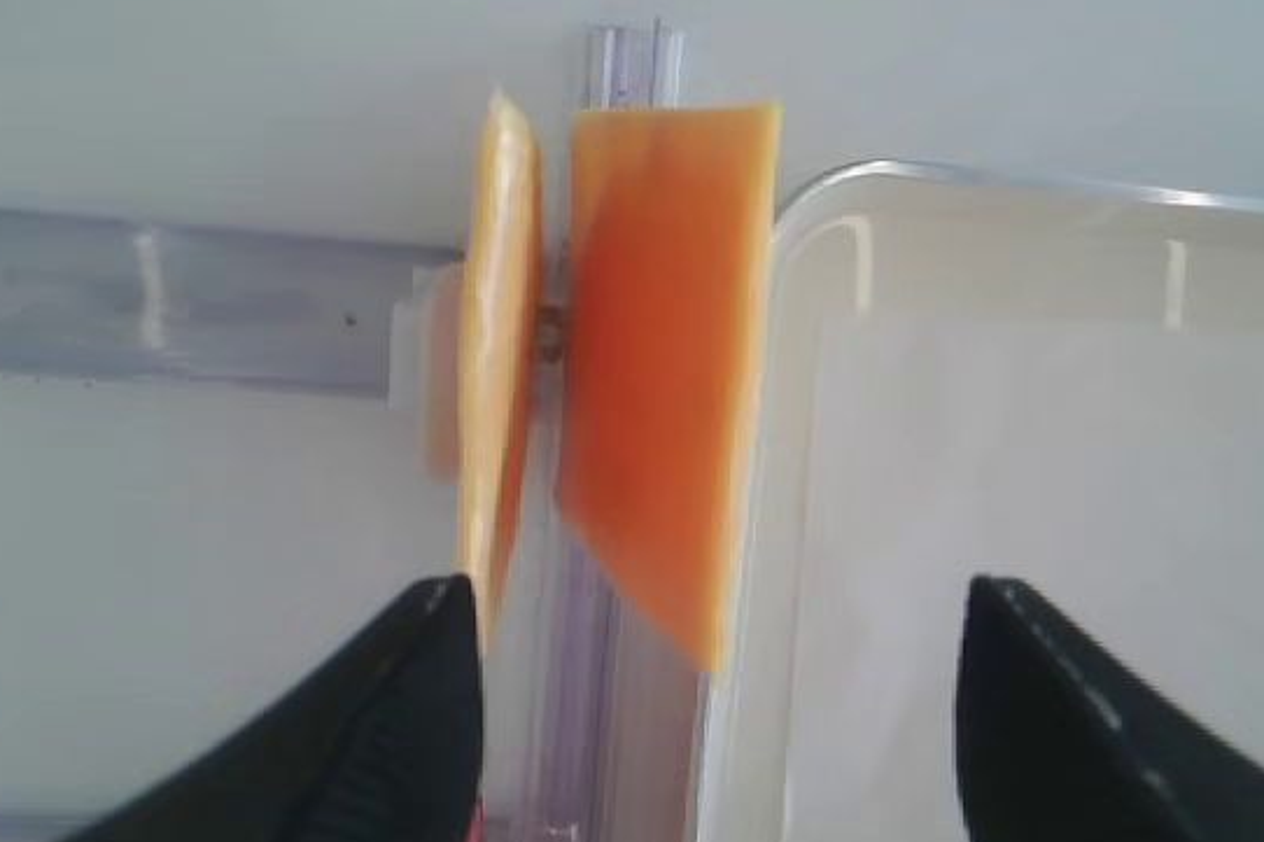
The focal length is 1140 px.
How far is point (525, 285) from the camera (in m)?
0.178
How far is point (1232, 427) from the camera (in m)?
0.277
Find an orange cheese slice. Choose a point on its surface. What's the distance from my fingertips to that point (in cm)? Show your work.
Where the fingertips would meet: at (723, 625), depth: about 12.1 cm
Orange cheese slice: at (672, 187), depth: about 18.9 cm
Forward = object depth - fingertip depth = 18.9 - 12.1 = 6.8 cm
Right of the fingertips: about -0.8 cm
Down from the fingertips: about -5.7 cm
Straight-line distance = sqrt(forward^2 + right^2 + down^2) = sqrt(6.8^2 + (-0.8)^2 + (-5.7)^2) = 8.9 cm
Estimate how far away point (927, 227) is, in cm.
26.2
